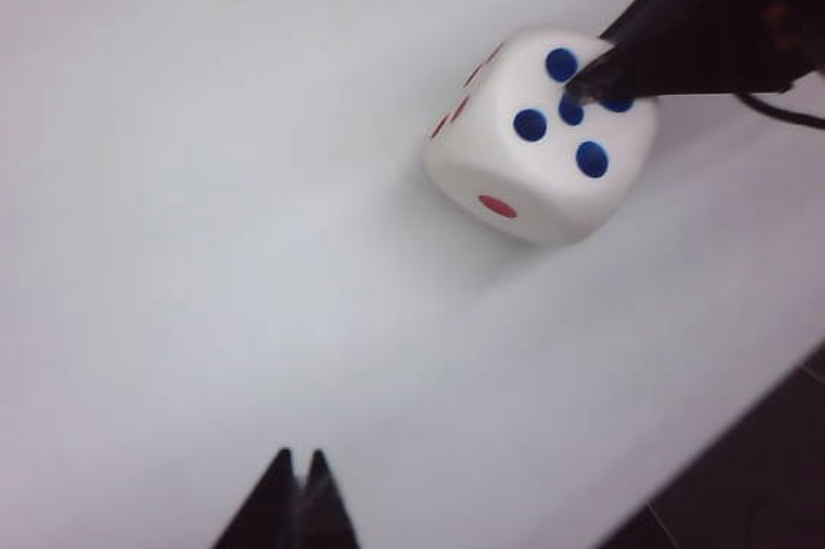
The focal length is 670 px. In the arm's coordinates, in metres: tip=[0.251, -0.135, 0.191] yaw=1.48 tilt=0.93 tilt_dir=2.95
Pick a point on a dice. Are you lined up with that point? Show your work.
Dice: pixel (539, 164)
Where the gripper would land if lowered straight down: (272, 499)
Error right in the picture ≈ 0.102 m
Error up in the picture ≈ 0.133 m
Picture right, in the arm's axes = (cos(yaw), sin(yaw)) = (cos(1.48), sin(1.48)) = (0.091, 0.996)
Picture up, in the arm's axes = (-sin(yaw), cos(yaw)) = (-0.996, 0.091)
Move = error right * picture right + error up * picture up = 0.102 * (0.091, 0.996) + 0.133 * (-0.996, 0.091) = (-0.123, 0.114) m
New position = tip + move = (0.251, -0.135) + (-0.123, 0.114) = (0.128, -0.021) m
Distance to move = sqrt((-0.123)^2 + 0.114^2) = 0.168 m
Lined up (within 0.02 m)? 0.168 >= 0.02, so no
